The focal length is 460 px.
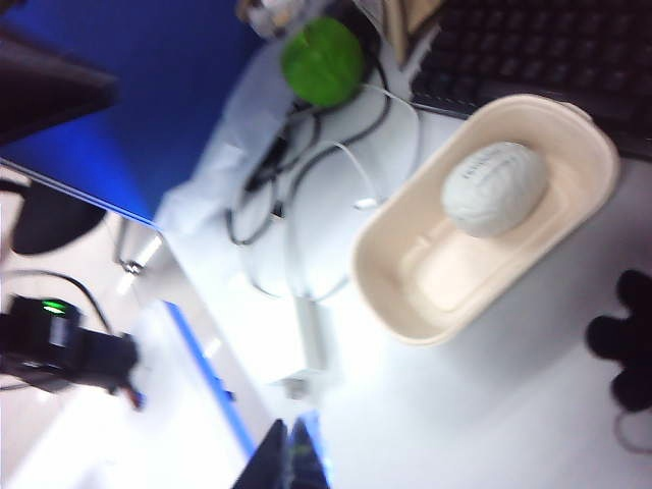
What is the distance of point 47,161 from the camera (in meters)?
0.510

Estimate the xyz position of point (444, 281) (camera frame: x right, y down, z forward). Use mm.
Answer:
(87, 30, 356)

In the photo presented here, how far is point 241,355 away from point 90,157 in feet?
0.957

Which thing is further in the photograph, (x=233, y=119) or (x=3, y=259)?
(x=3, y=259)

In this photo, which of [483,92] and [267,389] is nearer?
[483,92]

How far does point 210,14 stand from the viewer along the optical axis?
52.5cm

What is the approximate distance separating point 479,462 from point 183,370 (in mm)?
325

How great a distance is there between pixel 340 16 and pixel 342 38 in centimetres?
5.9

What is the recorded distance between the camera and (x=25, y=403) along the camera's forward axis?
2017mm

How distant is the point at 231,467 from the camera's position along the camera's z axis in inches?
16.43

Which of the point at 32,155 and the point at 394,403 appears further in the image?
the point at 32,155

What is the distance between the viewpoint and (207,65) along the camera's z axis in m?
0.552

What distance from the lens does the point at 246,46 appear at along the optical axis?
1.854 feet

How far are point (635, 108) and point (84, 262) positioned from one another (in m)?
2.488

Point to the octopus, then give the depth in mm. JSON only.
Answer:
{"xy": [623, 346], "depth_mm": 229}

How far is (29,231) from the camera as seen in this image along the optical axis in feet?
4.948

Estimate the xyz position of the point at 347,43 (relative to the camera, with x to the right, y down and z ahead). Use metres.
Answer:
(0.015, -0.187, 0.435)

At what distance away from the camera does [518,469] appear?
28.5 centimetres
